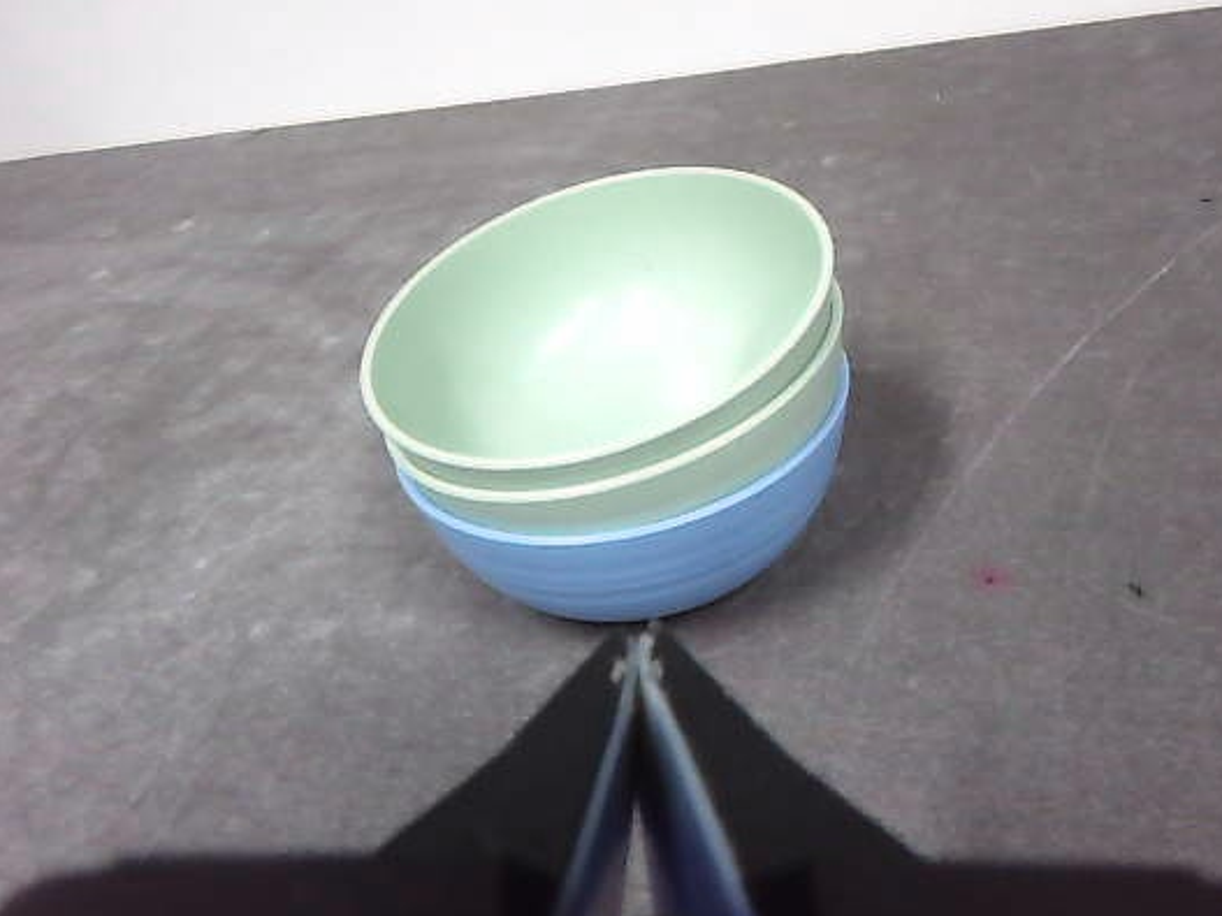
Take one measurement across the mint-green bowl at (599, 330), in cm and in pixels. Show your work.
Real size: about 12.8 cm
Edges: (367, 406), (831, 252)
Apparent size = sqrt((831 - 367)^2 + (406 - 252)^2) = 489 px
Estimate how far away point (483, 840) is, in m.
0.08
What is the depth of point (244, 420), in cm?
45.9
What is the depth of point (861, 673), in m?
0.28
